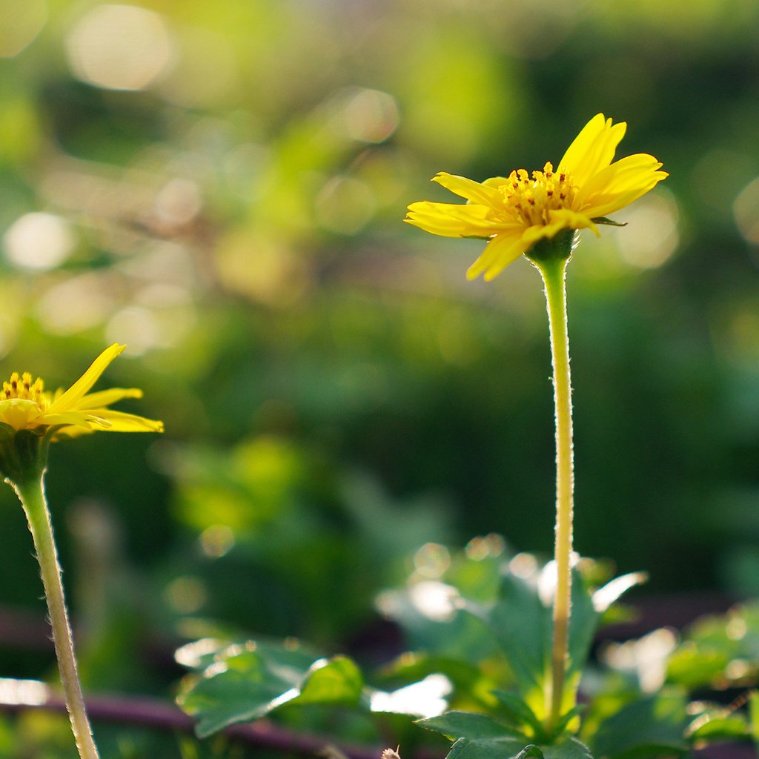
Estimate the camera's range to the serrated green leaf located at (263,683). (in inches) It's 5.6in away.
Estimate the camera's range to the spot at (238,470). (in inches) It's 8.3in away.
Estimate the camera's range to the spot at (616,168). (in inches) It's 5.1in away.
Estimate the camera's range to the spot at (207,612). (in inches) It's 8.1in away.
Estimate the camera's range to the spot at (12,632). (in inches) It's 7.7in away.
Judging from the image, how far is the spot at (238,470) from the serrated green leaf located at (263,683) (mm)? I get 71mm.
